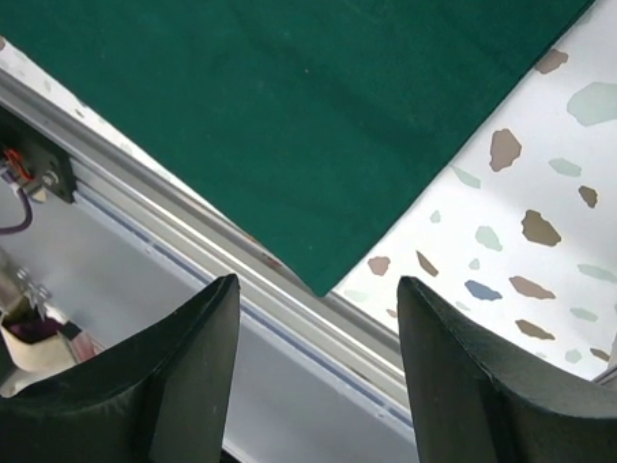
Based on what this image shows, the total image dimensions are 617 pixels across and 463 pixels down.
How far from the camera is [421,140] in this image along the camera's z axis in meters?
0.220

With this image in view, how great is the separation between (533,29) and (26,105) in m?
0.404

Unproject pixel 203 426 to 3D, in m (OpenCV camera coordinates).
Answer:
(-0.020, 0.037, 0.104)

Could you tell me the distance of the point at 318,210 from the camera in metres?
0.295

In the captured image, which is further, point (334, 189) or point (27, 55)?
point (27, 55)

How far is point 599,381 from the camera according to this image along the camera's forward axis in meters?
0.193

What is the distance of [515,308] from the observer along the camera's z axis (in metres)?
0.263

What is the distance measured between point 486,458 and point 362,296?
267 millimetres

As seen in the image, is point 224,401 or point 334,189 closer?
point 224,401

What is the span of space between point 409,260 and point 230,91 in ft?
0.418

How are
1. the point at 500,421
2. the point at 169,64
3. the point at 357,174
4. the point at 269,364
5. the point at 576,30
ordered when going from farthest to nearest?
the point at 269,364
the point at 169,64
the point at 357,174
the point at 576,30
the point at 500,421

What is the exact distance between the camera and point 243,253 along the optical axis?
0.394m

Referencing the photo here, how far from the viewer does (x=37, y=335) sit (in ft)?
5.913

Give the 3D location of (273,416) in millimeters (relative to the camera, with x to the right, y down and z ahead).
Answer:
(-39, 203, 595)

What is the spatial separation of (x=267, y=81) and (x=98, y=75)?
0.457ft

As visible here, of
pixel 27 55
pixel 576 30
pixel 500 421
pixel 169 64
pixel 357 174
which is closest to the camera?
pixel 500 421

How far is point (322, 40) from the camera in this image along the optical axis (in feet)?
0.701

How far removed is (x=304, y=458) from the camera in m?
0.637

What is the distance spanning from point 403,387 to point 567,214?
217mm

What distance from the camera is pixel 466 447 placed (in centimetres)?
7.9

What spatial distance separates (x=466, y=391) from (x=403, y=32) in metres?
0.147

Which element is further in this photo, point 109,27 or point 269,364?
point 269,364

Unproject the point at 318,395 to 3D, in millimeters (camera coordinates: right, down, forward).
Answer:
(9, 146, 482)
